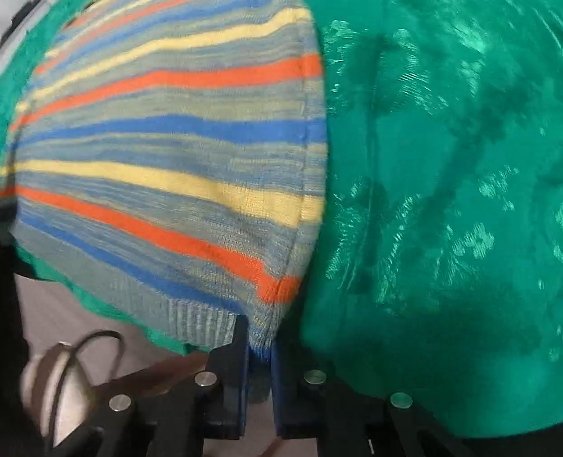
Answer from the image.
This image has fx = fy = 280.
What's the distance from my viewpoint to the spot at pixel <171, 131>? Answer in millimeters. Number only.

118

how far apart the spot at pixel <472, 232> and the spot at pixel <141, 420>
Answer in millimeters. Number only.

122

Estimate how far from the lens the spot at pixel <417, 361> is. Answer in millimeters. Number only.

90

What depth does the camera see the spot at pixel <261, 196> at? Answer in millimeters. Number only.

104

